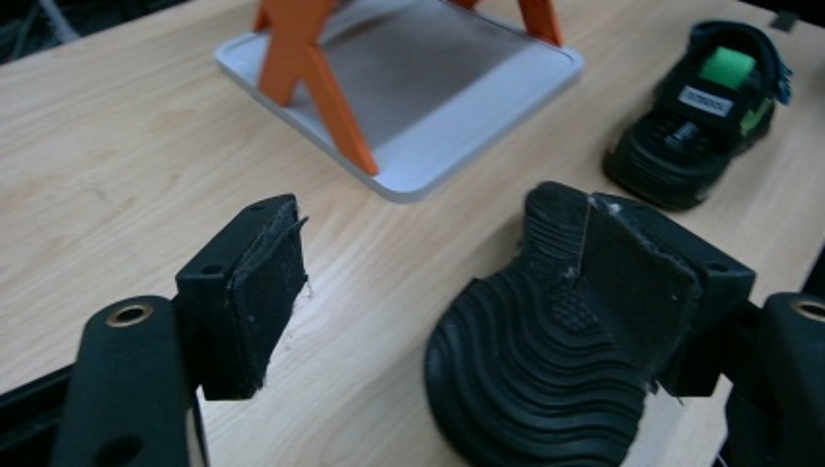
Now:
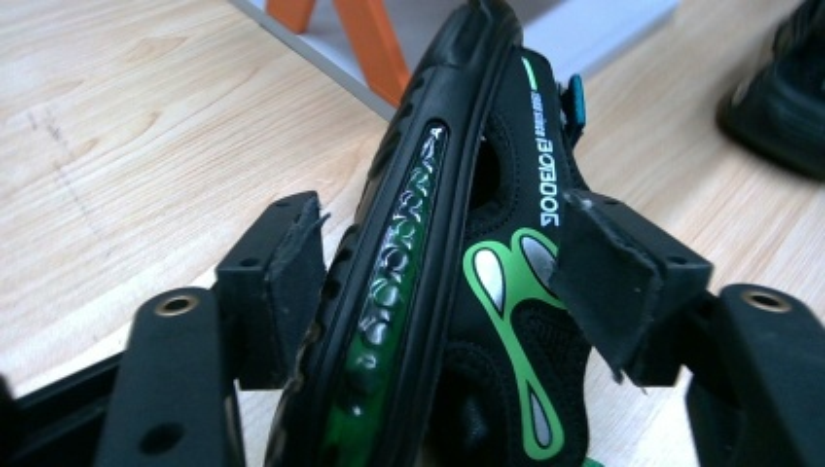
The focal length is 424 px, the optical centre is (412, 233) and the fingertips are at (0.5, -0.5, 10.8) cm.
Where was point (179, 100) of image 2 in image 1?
[194, 163]
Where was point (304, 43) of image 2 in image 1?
[287, 114]
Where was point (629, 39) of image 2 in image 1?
[541, 100]
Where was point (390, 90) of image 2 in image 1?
[352, 154]
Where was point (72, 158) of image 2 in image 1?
[117, 213]
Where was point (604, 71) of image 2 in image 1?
[521, 125]
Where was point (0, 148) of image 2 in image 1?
[62, 208]
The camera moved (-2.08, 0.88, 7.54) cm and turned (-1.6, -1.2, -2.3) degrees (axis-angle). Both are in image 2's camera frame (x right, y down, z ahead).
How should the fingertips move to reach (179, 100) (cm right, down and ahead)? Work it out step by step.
Match in image 1: (194, 163)
Lens distortion: small
Corrected for the turn = (194, 163) rotated by (1.6, 1.2, 2.3) degrees = (207, 143)
Shift in y = 143 − 100 = 43 px
Pixels from centre = 143 − 233 = -90 px
Depth = (focal length × move down − pixels from centre × move ahead) ÷ shift = (424 × 0.88 − (-90) × 7.54) ÷ 43 = (373.12 − (-678.6)) ÷ 43 = 1051.72 ÷ 43 = 24.5 cm
Right of the camera ≈ -13.6 cm
Down from the camera ≈ -7.8 cm
Offset = (right, down, depth) − fingertips = (-13.6, -7.8, 24.5) − (0.5, -0.5, 10.8) = (-14.1, -7.3, 13.7) cm
Between the fingers? no
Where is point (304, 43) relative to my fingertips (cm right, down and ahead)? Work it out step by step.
Match in image 1: (287, 114)
Lens distortion: small
Corrected for the turn = (287, 114) rotated by (1.6, 1.2, 2.3) degrees = (301, 97)
Shift in y = 97 − 43 = 54 px
Pixels from centre = 97 − 233 = -136 px
Depth = (focal length × move down − pixels from centre × move ahead) ÷ shift = (424 × 0.88 − (-136) × 7.54) ÷ 54 = (373.12 − (-1025.44)) ÷ 54 = 1398.56 ÷ 54 = 25.9 cm
Right of the camera = (x − centre x) × depth ÷ focal length = (304 − 412) × 25.9 ÷ 424 = -6.6 cm
Down from the camera = (y − centre y) × depth ÷ focal length = (43 − 233) × 25.9 ÷ 424 = -11.6 cm
Offset = (right, down, depth) − fingertips = (-6.6, -11.6, 25.9) − (0.5, -0.5, 10.8) = (-7.1, -11.1, 15.1) cm
Between the fingers? no
